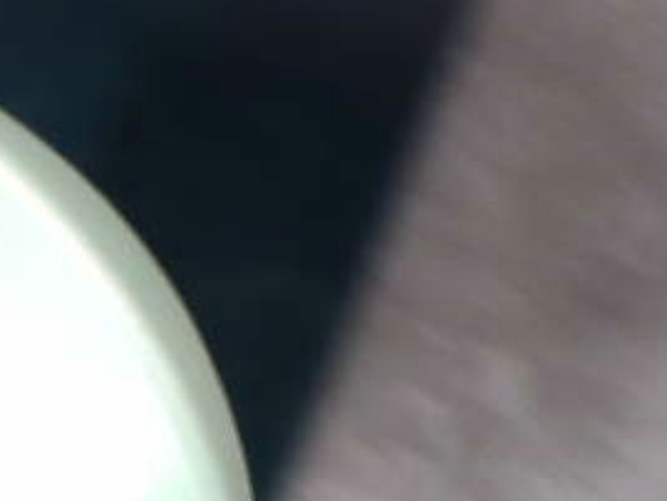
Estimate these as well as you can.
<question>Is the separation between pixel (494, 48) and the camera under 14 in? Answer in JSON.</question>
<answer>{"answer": true}</answer>
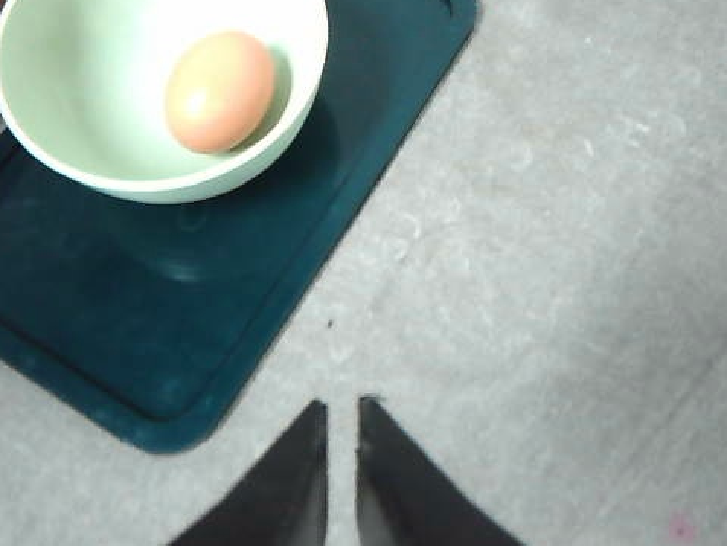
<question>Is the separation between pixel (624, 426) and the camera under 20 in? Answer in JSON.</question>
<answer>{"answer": true}</answer>
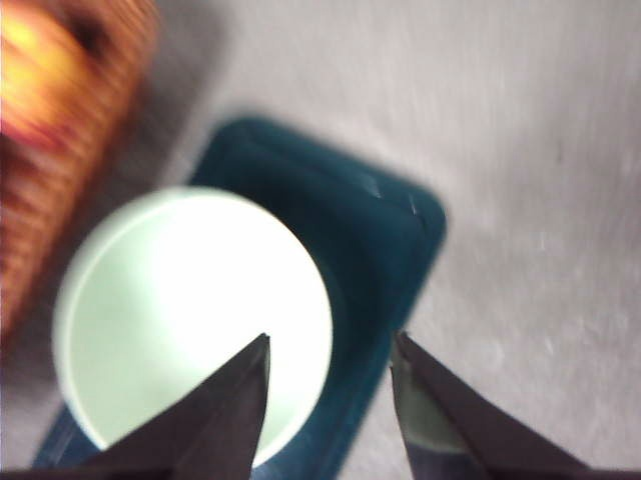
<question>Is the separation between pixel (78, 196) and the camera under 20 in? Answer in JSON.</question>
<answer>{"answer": true}</answer>
